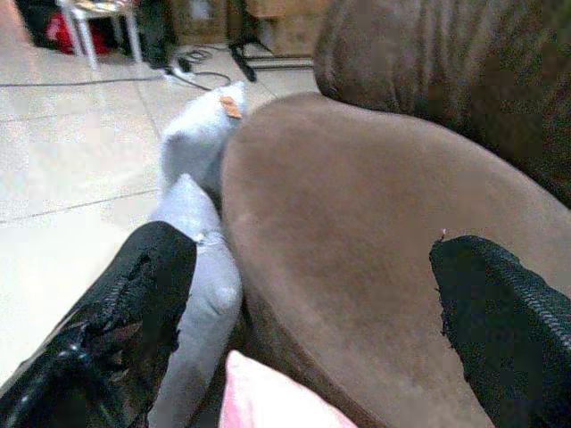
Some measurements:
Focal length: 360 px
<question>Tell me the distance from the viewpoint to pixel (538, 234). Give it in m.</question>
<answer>Roughly 0.482m</answer>
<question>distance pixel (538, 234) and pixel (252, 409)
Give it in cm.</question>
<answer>Roughly 42.8cm</answer>
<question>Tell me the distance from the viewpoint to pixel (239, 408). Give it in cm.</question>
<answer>Roughly 33.1cm</answer>
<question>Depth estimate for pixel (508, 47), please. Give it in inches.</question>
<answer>Roughly 24.3in</answer>
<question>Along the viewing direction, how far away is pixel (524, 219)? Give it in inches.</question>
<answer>Roughly 19.7in</answer>
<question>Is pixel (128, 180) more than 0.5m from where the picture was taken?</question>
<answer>Yep</answer>
